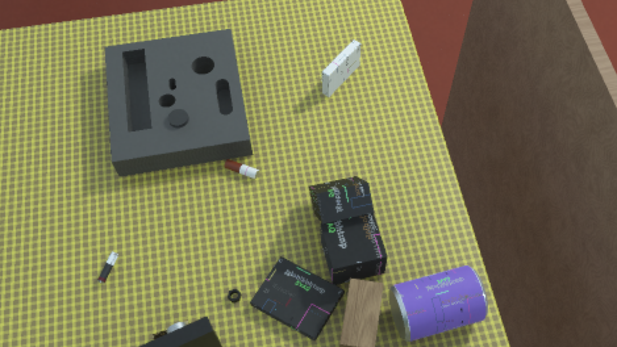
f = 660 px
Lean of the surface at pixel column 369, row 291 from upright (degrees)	90
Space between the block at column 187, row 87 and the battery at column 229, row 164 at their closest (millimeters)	6
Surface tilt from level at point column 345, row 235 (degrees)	0
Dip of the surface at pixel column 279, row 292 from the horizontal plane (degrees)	0
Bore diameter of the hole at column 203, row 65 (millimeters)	35
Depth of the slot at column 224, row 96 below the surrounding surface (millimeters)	24
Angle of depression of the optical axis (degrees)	58
